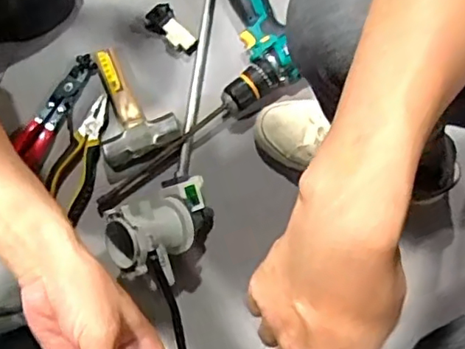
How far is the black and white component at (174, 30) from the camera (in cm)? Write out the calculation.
Edges: (152, 8), (190, 55)
Actual size ≈ 9.1 cm
Size in pixels = √((190 - 152)² + (55 - 8)²) = 60 px
Focal length ≈ 570 px
Depth = focal length × actual size / size in pixels = 570 × 9.1 / 60 = 86.5 cm
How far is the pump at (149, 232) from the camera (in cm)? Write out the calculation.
Edges: (105, 229), (211, 229)
Actual size ≈ 13.7 cm
Size in pixels = 211 - 105 = 106 px
Depth = focal length × actual size / size in pixels = 570 × 13.7 / 106 = 73.7 cm
